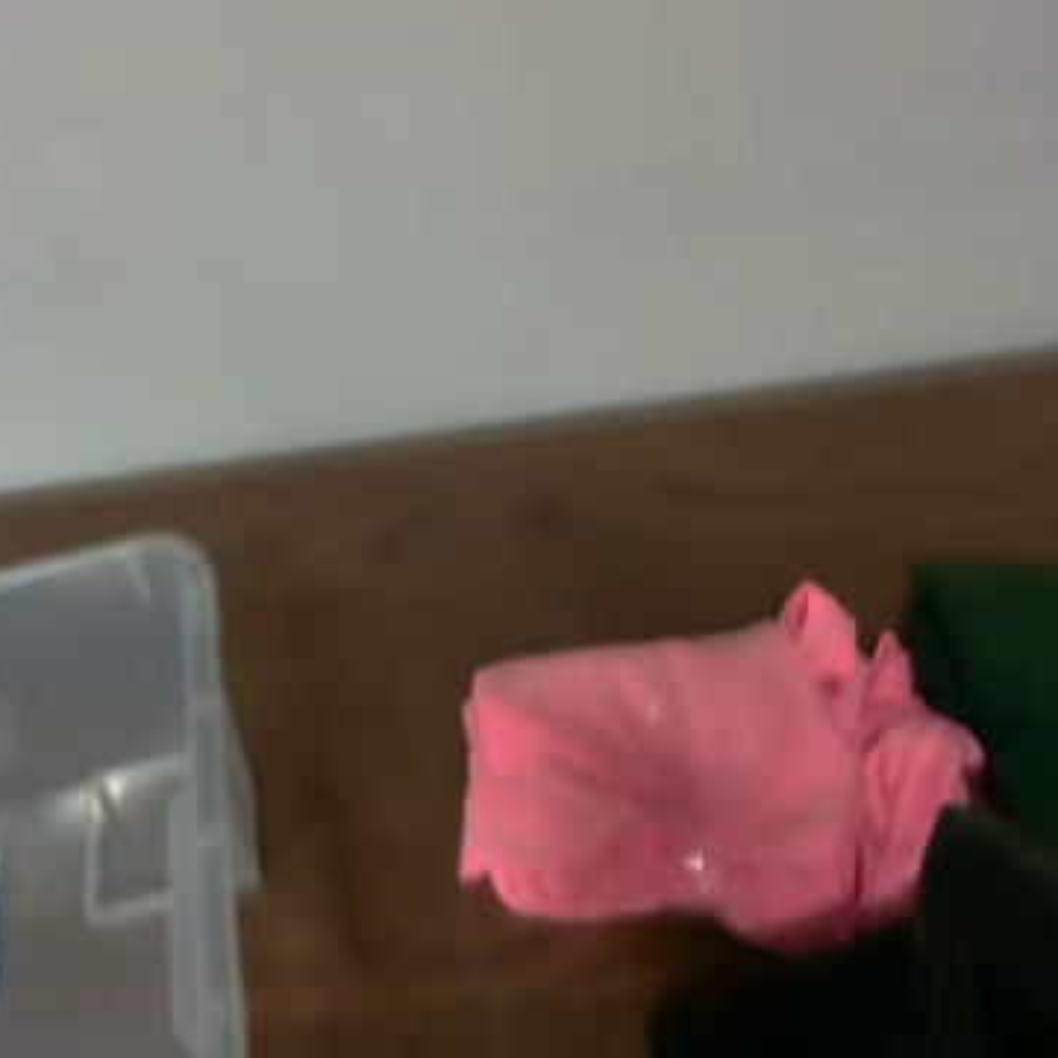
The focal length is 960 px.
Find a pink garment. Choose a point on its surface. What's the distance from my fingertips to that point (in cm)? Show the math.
Where the fingertips would meet: at (444, 875), depth ≈ 9.5 cm
Pink garment: at (721, 777), depth ≈ 38.4 cm
Ahead = object depth - fingertip depth = 38.4 - 9.5 = 28.9 cm
Right of the fingertips ≈ 11.1 cm
Down from the fingertips ≈ 6.7 cm
Total distance = sqrt(ahead^2 + right^2 + down^2) = sqrt(28.9^2 + 11.1^2 + 6.7^2) = 31.7 cm
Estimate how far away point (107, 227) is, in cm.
48.5
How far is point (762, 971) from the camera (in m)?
0.33
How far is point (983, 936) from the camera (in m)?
0.08
